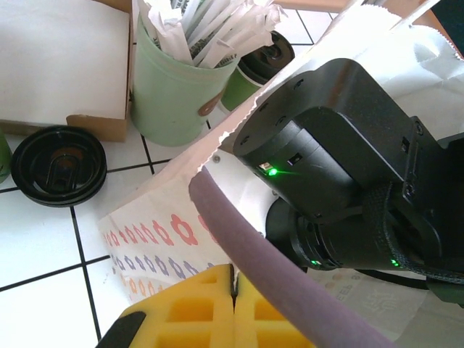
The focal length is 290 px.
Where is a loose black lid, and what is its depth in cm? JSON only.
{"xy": [58, 165], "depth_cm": 31.6}
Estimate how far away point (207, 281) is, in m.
0.08
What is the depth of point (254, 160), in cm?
13.4
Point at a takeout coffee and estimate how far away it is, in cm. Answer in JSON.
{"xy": [264, 61], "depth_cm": 35.4}
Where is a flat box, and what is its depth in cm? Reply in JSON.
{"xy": [65, 58], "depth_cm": 35.5}
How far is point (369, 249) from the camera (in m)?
0.14
